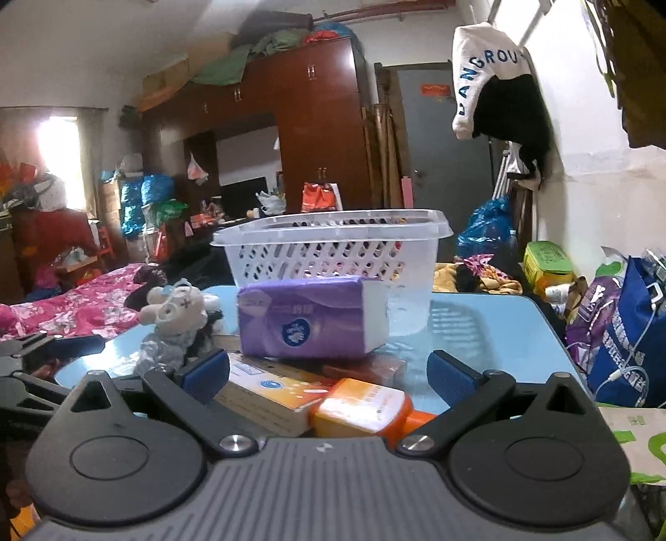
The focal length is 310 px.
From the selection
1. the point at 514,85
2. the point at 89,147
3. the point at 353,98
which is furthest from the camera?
the point at 89,147

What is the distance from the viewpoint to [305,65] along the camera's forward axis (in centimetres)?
224.3

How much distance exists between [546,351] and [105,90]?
14.957ft

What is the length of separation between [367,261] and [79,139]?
396.1 cm

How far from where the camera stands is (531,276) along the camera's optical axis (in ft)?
3.390

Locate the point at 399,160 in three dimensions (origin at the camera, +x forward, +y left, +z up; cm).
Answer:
(263.9, -63.5, 108.0)

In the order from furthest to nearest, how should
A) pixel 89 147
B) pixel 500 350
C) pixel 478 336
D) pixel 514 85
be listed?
pixel 89 147
pixel 514 85
pixel 478 336
pixel 500 350

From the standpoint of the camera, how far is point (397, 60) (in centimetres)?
244.5

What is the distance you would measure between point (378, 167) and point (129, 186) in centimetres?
262.0

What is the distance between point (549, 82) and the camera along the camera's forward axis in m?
0.848

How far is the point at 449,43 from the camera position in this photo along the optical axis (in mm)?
2206

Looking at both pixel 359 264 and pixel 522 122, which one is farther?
pixel 522 122

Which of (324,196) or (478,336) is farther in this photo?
(324,196)

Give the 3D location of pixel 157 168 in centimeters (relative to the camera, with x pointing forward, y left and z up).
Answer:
(305.0, 199.8, 128.2)

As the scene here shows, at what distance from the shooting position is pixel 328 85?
7.379ft

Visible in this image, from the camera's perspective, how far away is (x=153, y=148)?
9.812 feet

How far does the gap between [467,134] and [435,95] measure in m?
1.552

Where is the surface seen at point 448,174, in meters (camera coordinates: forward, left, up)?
(2.452, -1.031, 0.910)

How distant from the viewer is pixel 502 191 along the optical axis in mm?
1656

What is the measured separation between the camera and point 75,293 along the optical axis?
1358 millimetres

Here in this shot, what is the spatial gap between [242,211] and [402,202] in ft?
5.191

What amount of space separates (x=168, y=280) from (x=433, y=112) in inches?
95.14

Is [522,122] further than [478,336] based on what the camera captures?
Yes
